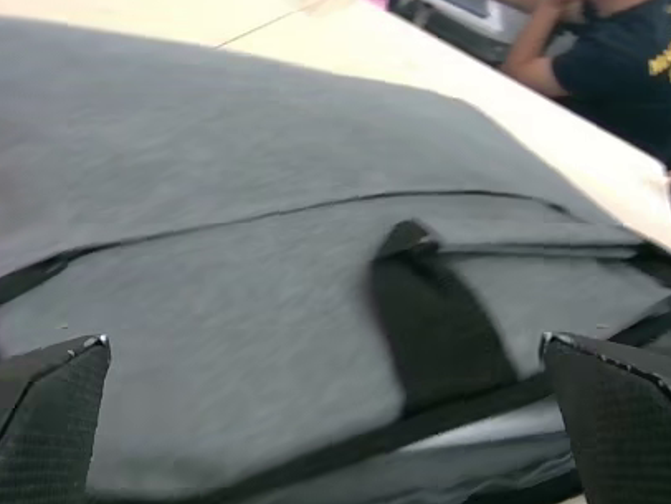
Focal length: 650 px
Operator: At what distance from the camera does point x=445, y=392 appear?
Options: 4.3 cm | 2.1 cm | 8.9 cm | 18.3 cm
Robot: 18.3 cm
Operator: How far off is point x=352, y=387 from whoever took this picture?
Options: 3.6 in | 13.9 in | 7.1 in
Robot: 7.1 in
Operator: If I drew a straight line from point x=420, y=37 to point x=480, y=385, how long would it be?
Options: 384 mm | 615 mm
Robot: 615 mm
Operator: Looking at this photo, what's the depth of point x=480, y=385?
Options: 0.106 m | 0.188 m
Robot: 0.188 m
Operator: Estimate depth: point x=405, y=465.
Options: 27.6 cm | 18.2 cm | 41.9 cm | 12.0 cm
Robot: 18.2 cm
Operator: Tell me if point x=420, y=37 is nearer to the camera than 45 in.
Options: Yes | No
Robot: Yes
